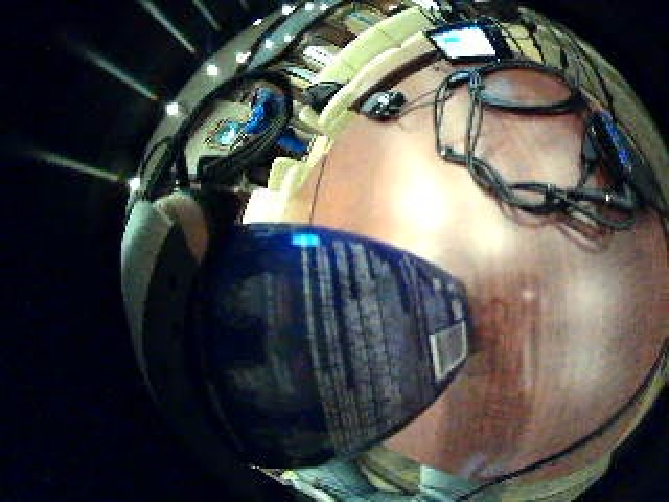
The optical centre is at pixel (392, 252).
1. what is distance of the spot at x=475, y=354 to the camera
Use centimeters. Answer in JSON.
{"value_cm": 11.1}
